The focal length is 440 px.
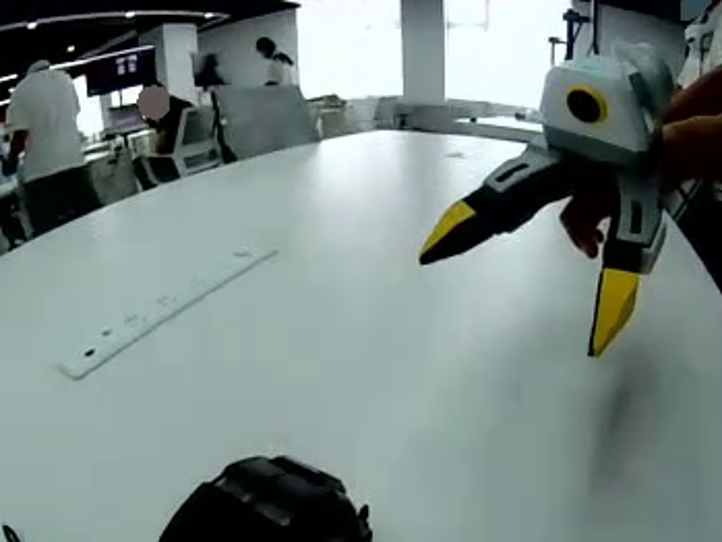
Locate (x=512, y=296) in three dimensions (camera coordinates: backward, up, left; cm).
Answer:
(-41.5, -2.2, -14.8)

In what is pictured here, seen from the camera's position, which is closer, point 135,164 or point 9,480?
point 9,480

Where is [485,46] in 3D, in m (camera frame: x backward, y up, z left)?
(-4.878, 2.901, -1.513)

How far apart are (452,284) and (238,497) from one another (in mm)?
354

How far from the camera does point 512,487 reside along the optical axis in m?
0.207

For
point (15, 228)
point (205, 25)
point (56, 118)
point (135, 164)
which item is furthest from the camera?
point (205, 25)

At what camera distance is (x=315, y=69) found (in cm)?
605.9

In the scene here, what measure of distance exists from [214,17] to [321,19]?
182.6 cm

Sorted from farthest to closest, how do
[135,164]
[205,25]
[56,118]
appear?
[205,25] > [135,164] > [56,118]

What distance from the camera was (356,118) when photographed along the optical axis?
5.443 metres

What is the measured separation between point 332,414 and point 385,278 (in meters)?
0.210

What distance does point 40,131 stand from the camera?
79.06 inches

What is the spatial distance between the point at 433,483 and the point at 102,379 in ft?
0.882

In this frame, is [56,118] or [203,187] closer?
[203,187]

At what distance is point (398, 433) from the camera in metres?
0.251

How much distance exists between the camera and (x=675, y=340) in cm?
33.9

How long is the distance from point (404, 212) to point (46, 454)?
576mm

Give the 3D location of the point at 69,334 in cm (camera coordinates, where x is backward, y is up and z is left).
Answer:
(-37.6, -5.1, 29.9)

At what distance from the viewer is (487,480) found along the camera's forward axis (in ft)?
0.699

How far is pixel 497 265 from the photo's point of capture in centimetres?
48.8

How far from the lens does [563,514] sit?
7.37 inches

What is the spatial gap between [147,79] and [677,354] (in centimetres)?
383.3

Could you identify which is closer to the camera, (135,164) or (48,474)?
(48,474)
